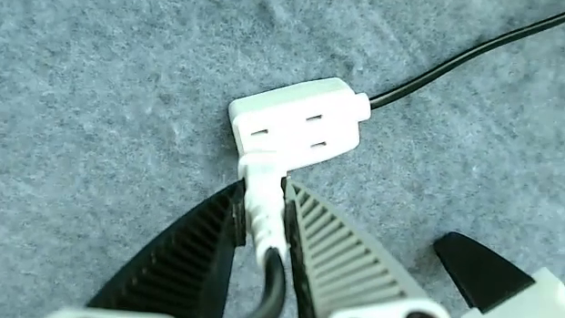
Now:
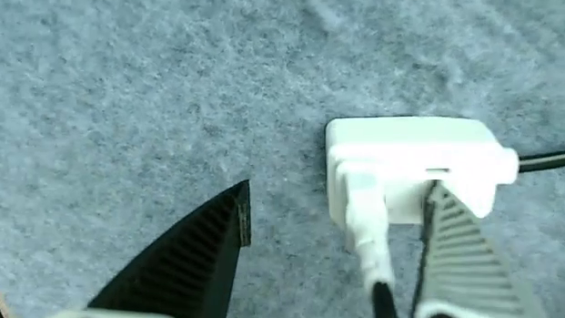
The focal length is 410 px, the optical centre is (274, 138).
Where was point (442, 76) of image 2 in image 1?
[349, 64]
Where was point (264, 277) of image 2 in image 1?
hidden
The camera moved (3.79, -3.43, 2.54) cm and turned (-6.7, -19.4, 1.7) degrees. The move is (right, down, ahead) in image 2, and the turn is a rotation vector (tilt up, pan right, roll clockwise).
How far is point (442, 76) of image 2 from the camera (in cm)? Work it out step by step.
Match in image 1: (349, 64)
Lens distortion: small
Without the rotation = (349, 64) rotated by (6.7, 19.4, -1.7) degrees = (510, -6)
Disparity in y = -6 - 76 = -82 px
Pixels from centre = -6 - 138 = -144 px
Depth = (focal length × move down - pixels from centre × move ahead) / disparity = (410 × (-3.43) - (-144) × 2.54) / (-82) = (-1406.3 - (-365.76)) / (-82) = -1040.54 / (-82) = 12.7 cm
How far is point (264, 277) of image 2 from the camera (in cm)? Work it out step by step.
Match in image 1: hidden, so can't triangulate
Estimated depth ≈ 18.5 cm
